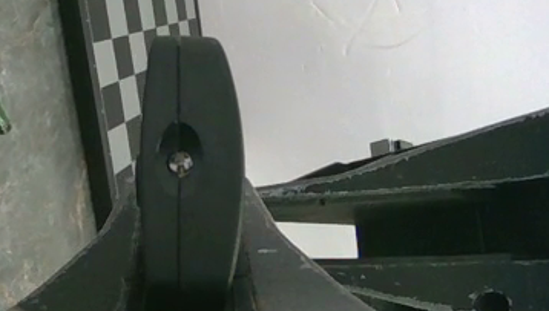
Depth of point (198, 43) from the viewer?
Point (198, 43) sits about 8.8 centimeters away.
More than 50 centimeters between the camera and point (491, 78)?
Yes.
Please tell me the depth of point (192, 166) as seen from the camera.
Maybe 8.7 centimeters.
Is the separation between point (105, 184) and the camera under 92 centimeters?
Yes.
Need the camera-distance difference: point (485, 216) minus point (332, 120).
I'd say -61.6 centimeters.
